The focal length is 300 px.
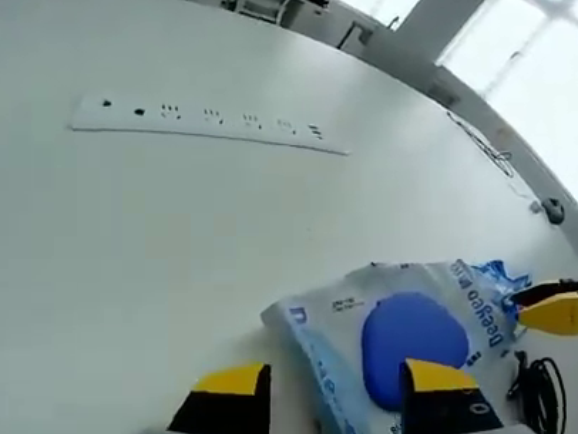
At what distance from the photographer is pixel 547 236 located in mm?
727

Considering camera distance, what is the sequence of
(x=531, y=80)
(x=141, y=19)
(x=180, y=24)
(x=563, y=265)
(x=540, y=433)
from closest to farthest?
(x=540, y=433) < (x=141, y=19) < (x=180, y=24) < (x=563, y=265) < (x=531, y=80)

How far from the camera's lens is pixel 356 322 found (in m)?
0.169

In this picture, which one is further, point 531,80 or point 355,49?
point 355,49

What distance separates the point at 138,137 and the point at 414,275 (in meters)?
0.244

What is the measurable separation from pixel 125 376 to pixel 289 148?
24.3cm

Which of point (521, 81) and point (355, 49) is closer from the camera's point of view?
point (521, 81)

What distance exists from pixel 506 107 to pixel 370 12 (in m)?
2.037

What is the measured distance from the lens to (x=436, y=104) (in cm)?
113.2

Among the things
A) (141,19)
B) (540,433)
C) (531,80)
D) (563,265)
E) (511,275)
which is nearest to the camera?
(540,433)

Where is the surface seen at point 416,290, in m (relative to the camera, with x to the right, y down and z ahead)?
(0.096, 0.056, 0.208)

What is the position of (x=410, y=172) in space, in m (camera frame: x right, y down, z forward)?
(0.173, -0.065, 0.402)

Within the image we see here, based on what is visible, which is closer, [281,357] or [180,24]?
[281,357]

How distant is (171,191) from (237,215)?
0.159 feet

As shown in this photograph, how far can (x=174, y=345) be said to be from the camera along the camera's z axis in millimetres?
128

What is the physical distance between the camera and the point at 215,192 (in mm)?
208

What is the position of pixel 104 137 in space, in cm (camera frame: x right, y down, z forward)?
(-14.3, -6.1, 19.3)

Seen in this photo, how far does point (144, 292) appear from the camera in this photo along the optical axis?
0.455ft

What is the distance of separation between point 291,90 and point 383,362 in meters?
0.368

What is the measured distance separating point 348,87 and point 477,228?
0.369 meters

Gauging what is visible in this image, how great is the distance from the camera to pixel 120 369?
10.7 centimetres

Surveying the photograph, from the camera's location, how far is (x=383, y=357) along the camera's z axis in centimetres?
15.6

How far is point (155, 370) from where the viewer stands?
0.378ft
